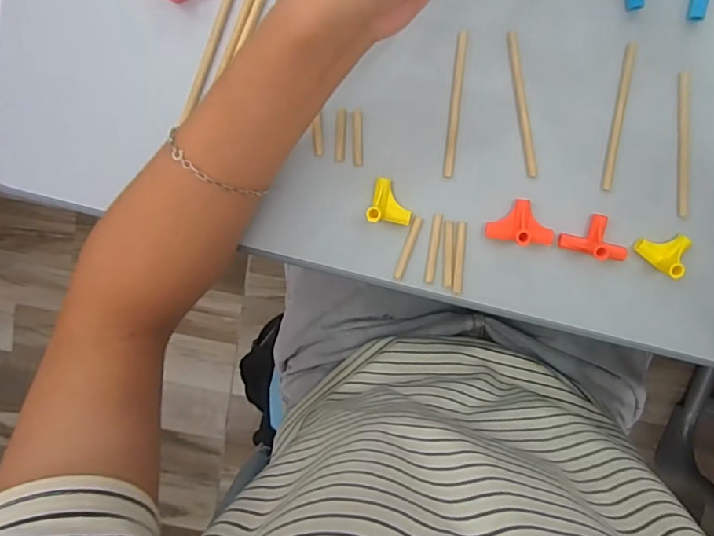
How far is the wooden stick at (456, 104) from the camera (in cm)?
31.4
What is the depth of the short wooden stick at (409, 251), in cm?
33.0
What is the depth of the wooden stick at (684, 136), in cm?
31.5
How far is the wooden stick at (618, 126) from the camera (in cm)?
31.2
